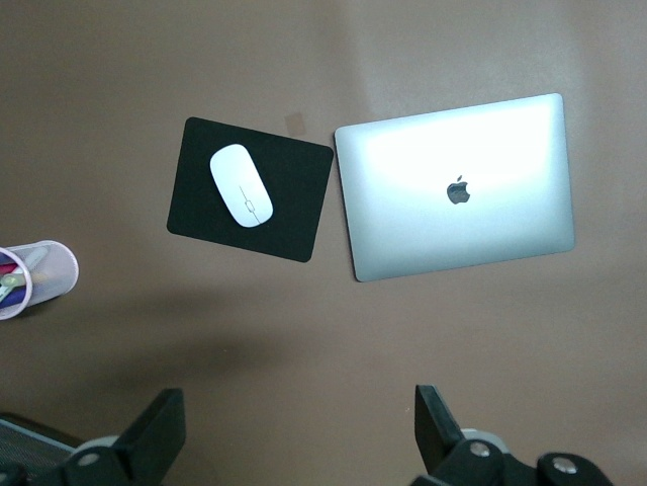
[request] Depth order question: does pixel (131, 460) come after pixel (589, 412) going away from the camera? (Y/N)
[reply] N.
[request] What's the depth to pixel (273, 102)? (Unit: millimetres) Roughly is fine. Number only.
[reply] 523
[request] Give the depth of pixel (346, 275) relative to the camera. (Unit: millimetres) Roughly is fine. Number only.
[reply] 548
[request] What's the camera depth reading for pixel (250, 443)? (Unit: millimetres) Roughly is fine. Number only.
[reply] 580
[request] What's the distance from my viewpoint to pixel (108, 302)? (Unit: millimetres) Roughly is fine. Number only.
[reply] 560
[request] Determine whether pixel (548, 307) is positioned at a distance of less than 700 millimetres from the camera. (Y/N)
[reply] Y.
